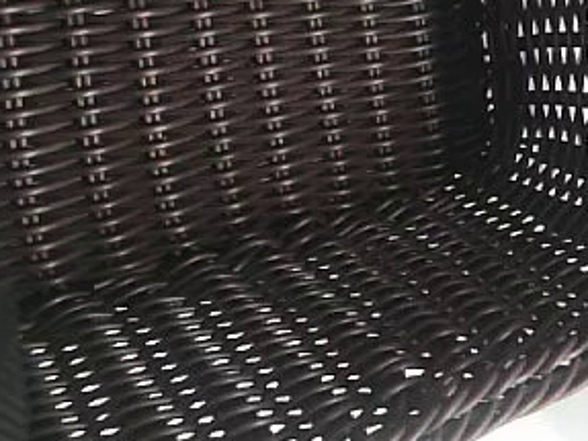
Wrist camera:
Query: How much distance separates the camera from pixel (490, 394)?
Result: Approximately 26.3 cm
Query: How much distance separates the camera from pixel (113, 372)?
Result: Approximately 26.4 cm
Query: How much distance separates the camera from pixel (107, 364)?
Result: Approximately 26.8 cm
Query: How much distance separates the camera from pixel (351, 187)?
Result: Approximately 34.1 cm
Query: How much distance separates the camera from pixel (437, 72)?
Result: Approximately 35.3 cm
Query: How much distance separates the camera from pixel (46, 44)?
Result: Approximately 27.8 cm
